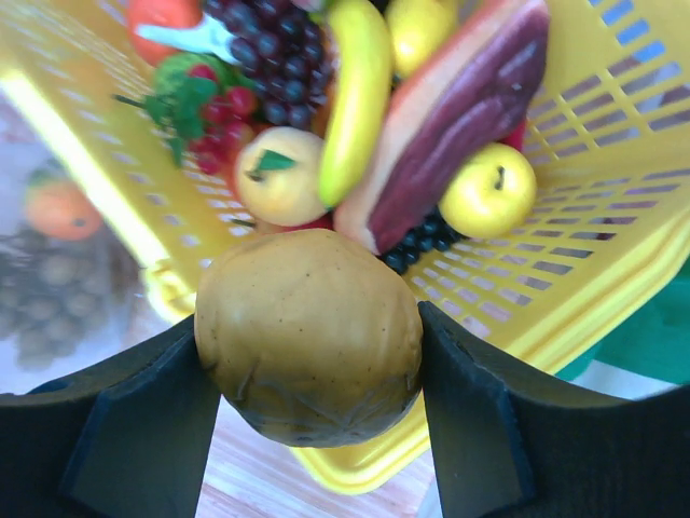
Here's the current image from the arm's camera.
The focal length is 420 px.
The z-distance from the camera to the round tan-yellow fruit @ 307,335 is 9.9 centimeters.
Looking at the point at 163,150 and the point at 218,185, the camera sits closer to the point at 163,150.
In the real scene, the point at 512,291 and the round tan-yellow fruit @ 307,335 are separated by 21.1 centimeters, point to point.
The picture puts the yellow banana @ 352,96 at a depth of 28.4 centimeters.
Of the pair the point at 212,60 and the point at 285,501, the one farther out is the point at 285,501.
The scene depth at the point at 512,291 is 27.3 centimeters.
From the lens, the point at 469,258 is about 37.0 centimeters away.
